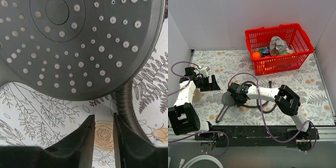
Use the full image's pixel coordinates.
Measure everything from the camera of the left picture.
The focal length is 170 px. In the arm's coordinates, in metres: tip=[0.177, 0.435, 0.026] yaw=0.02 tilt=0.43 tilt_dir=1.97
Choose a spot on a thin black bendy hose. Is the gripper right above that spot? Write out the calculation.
Thin black bendy hose: pixel (125, 104)
Where the gripper would land: (105, 113)
Offset right in the picture ≈ 0.019 m
Offset up in the picture ≈ 0.019 m
Picture right, in the arm's axes = (cos(yaw), sin(yaw)) = (cos(0.02), sin(0.02)) = (1.000, 0.020)
Picture up, in the arm's axes = (-sin(yaw), cos(yaw)) = (-0.020, 1.000)
Move = offset right · picture right + offset up · picture up = 0.019 · (1.000, 0.020) + 0.019 · (-0.020, 1.000) = (0.019, 0.019) m
Goal = tip + move = (0.177, 0.435) + (0.019, 0.019) = (0.196, 0.454) m
Length of the move = √(0.019² + 0.019²) = 0.027 m
Lined up (within 0.02 m)? 0.027 ≥ 0.02, so no
